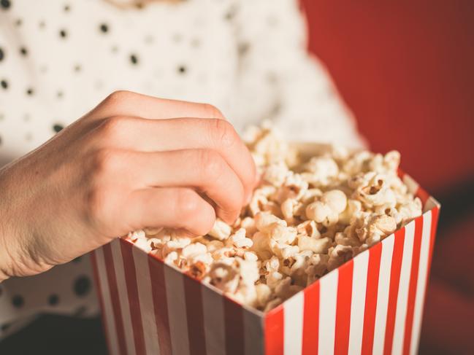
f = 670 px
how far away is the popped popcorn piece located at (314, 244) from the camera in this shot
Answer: I'd say 30.8 cm.
